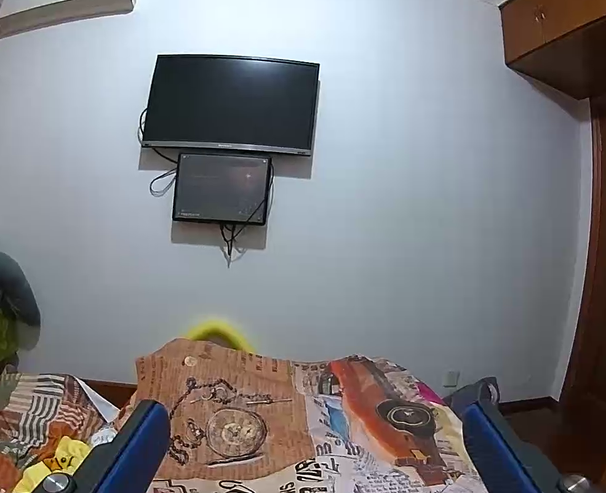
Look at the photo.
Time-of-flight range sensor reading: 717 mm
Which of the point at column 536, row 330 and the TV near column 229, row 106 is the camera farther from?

The point at column 536, row 330

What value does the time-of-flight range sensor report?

The time-of-flight range sensor reports 717 mm.

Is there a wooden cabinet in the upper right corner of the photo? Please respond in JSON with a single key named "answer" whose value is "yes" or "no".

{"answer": "yes"}

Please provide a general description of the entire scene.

The photo shows a room with a pale wall on which two dark, screen-like rectangular devices are mounted one above the other, with cables hanging from them. In the foreground, a printed fabric bearing images of a pocket watch, a chain and a guitar-like shape is spread out, with other fabrics to the left. Brown wooden cabinetry is visible on the right, and parts of the gripper appear at the lower edges.

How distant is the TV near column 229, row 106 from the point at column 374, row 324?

1.18 metres

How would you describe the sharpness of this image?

The image is somewhat soft and grainy, although the main objects remain recognizable.

